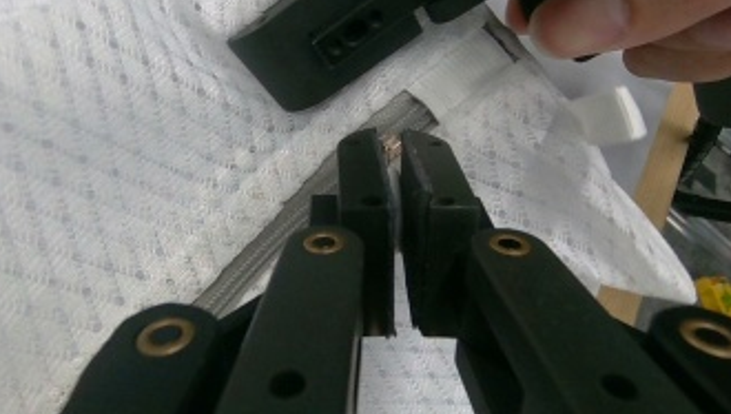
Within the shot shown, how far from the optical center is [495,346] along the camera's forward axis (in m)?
0.073

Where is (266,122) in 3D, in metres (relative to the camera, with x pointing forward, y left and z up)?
(0.139, 0.029, 0.025)

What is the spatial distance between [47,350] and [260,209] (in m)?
0.055

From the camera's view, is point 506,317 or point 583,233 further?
point 583,233

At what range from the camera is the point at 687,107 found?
0.255 meters

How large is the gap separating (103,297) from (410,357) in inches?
3.01

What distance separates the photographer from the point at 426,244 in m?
0.082

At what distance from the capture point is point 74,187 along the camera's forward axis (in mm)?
115

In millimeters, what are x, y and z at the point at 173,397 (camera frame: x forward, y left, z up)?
(50, 20, -20)

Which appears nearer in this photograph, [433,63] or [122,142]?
[122,142]

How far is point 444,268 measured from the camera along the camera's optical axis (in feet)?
0.275

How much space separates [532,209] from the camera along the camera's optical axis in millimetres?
160

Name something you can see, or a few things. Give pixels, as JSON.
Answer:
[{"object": "zipper", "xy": [289, 220]}, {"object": "mesh bag", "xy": [54, 118]}]

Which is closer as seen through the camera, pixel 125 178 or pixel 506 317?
pixel 506 317

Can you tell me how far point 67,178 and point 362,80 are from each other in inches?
3.28

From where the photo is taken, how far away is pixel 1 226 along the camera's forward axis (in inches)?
4.16

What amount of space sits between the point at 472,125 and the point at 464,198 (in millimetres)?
77

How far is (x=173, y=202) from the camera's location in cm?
12.4
